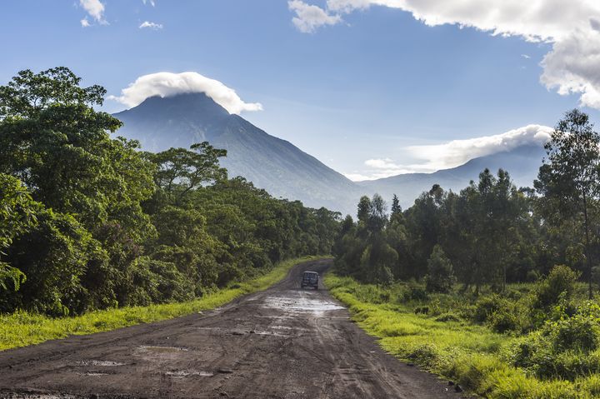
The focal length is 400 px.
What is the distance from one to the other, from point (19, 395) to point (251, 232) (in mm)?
52068

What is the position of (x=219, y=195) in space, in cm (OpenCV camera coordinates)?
(-994, -52, 4966)

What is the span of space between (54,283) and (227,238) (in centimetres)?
3267

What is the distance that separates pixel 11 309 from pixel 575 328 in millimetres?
16161

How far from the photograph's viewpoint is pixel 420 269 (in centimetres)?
6581

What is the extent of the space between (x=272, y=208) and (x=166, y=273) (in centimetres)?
5186

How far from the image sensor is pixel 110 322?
14852 millimetres

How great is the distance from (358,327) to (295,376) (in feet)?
36.6

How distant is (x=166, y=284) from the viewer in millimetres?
25531

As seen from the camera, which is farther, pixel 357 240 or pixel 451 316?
pixel 357 240

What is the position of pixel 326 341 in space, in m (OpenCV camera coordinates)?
(0.93, 5.01, 14.20)

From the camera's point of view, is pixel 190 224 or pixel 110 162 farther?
pixel 190 224

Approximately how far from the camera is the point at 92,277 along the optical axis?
58.3ft

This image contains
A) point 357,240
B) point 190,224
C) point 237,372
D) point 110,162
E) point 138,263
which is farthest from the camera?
point 357,240

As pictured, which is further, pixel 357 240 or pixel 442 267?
pixel 357 240

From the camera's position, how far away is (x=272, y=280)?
56750mm

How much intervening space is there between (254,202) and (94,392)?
5434cm

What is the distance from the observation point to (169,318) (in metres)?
18.7

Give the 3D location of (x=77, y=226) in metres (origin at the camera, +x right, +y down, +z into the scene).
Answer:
(-7.90, 0.94, 14.23)

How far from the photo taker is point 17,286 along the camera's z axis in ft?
30.2

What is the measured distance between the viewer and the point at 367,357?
38.0 ft

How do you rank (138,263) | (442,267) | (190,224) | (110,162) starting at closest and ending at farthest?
(110,162)
(138,263)
(190,224)
(442,267)

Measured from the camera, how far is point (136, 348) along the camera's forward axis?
1047cm
